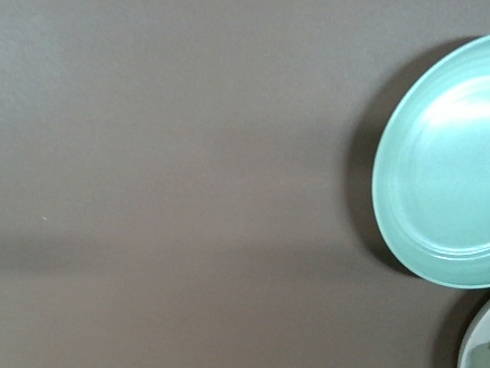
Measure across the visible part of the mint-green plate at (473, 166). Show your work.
Real span ≈ 19.3 cm
Edges: (467, 44), (467, 288)
Span in the image = 288 - 44 = 244 px
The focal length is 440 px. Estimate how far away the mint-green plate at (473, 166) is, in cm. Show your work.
Depth = focal length · real span / span in the image = 440 · 19.3 / 244 = 34.8 cm
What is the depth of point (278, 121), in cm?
33.6
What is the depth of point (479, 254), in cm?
37.4
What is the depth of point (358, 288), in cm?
38.9
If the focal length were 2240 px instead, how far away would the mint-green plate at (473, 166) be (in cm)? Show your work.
Depth = focal length · real span / span in the image = 2240 · 19.3 / 244 = 177.2 cm
